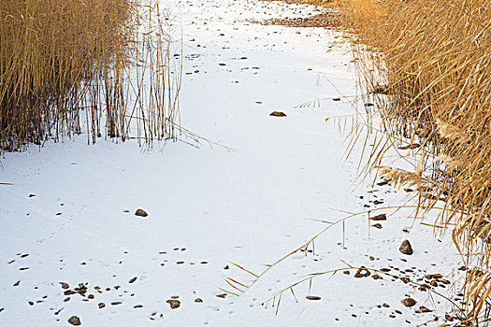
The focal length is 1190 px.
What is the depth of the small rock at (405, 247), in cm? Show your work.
Endpoints: (406, 239), (406, 255)
Real span ≈ 7.8 cm
Span in pixels = 255 − 239 = 16 px
Depth = focal length × real span ÷ span in pixels = 1190 × 7.8 ÷ 16 = 580.1 cm
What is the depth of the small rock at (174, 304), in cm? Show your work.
Endpoints: (166, 302), (180, 302)
Real span ≈ 6.6 cm
Span in pixels = 180 − 166 = 14 px
Depth = focal length × real span ÷ span in pixels = 1190 × 6.6 ÷ 14 = 561.0 cm
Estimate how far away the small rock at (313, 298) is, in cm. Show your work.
Endpoints: (305, 298), (321, 298)
Real span ≈ 7.3 cm
Span in pixels = 321 − 305 = 16 px
Depth = focal length × real span ÷ span in pixels = 1190 × 7.3 ÷ 16 = 542.9 cm
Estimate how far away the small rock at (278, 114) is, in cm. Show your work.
Endpoints: (269, 114), (286, 115)
Real span ≈ 11.9 cm
Span in pixels = √((286 − 269)² + (115 − 114)²) = 17 px
Depth = focal length × real span ÷ span in pixels = 1190 × 11.9 ÷ 17 = 833.0 cm
